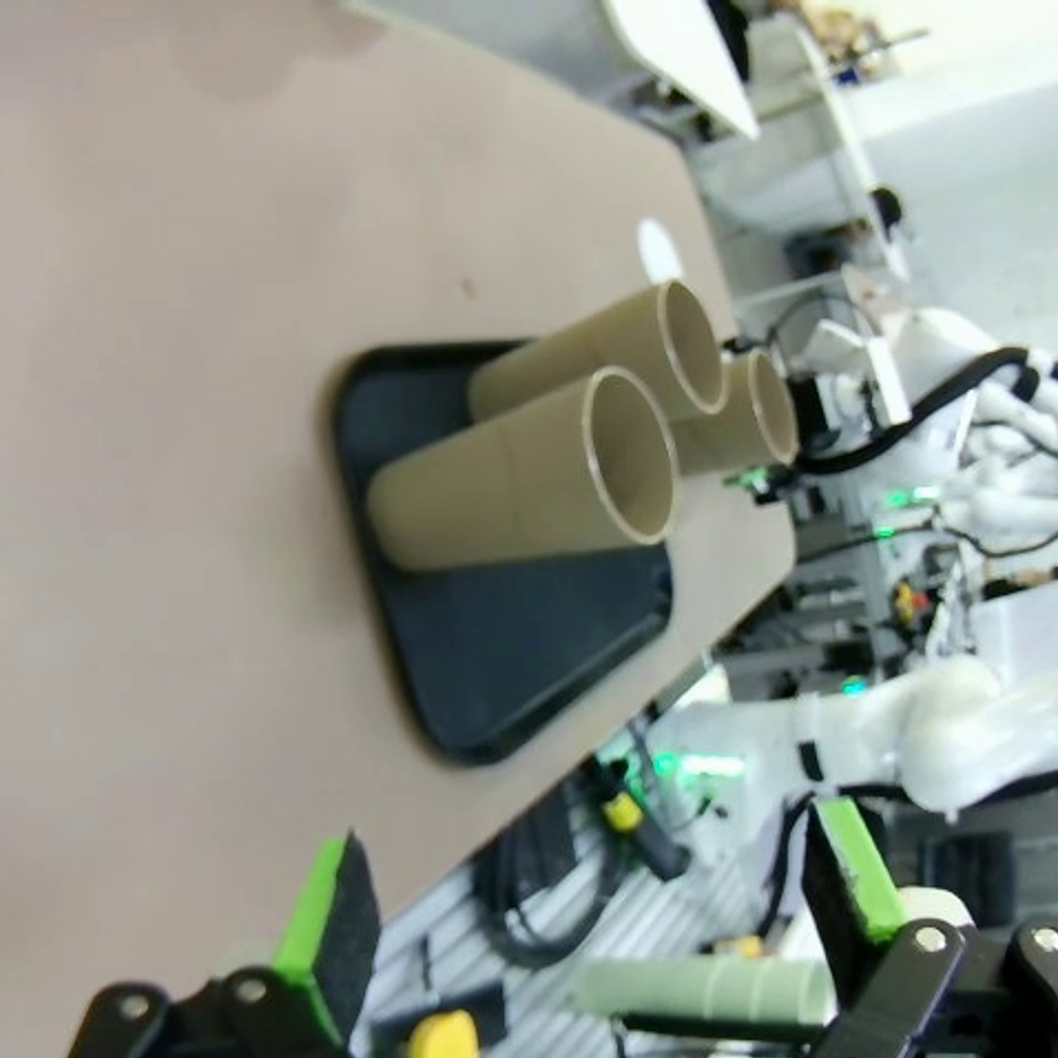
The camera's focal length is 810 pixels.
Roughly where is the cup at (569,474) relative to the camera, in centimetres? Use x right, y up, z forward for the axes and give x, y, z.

[2.1, 3.0, 35.3]

